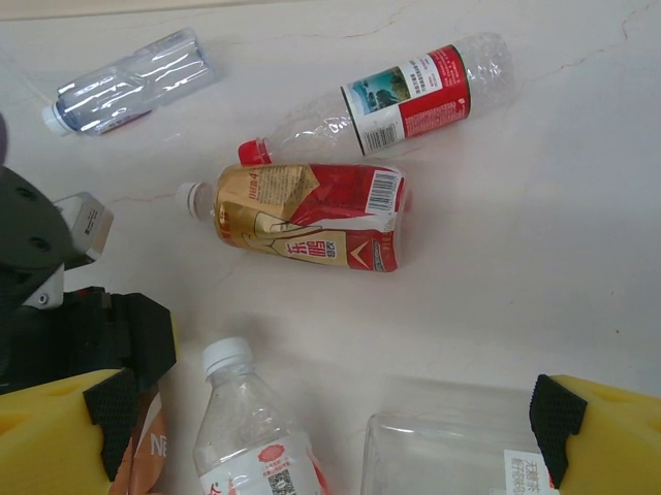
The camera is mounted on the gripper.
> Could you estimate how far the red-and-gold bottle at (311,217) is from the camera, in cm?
27.6 cm
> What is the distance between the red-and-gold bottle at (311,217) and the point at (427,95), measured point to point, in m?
0.129 m
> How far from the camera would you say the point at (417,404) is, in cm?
26.5 cm
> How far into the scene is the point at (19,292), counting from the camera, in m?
0.134 m
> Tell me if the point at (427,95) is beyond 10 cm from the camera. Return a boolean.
true
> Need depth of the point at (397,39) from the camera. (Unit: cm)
42.1 cm
